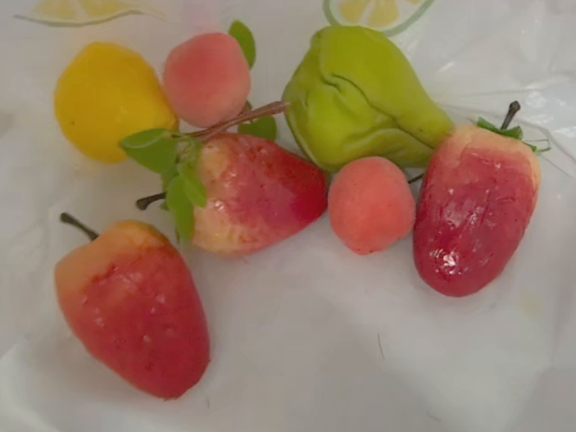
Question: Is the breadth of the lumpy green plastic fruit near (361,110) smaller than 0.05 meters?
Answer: no

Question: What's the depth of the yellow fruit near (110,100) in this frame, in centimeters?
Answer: about 24.4 centimeters

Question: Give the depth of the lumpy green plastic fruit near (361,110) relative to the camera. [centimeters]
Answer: about 24.1 centimeters

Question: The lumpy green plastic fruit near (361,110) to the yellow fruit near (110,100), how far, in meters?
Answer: about 0.111 meters

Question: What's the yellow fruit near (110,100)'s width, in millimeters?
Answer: about 50 millimeters

